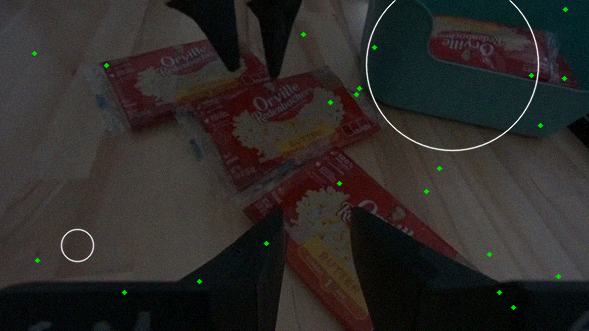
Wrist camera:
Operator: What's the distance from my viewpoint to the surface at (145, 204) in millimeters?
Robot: 229mm
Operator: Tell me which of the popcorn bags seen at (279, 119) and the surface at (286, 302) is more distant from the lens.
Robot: The popcorn bags seen at (279, 119)
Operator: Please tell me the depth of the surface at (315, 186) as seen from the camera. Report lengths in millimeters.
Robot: 246mm
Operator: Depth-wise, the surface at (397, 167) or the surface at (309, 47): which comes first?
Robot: The surface at (397, 167)
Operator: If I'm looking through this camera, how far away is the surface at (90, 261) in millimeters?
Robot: 198mm
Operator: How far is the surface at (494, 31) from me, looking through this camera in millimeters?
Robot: 309mm
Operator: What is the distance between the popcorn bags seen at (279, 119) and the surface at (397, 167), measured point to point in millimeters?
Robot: 123mm
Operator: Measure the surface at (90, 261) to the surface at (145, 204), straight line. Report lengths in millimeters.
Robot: 51mm
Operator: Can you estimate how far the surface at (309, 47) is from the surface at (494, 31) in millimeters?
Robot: 210mm
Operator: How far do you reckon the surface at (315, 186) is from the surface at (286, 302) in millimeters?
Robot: 90mm
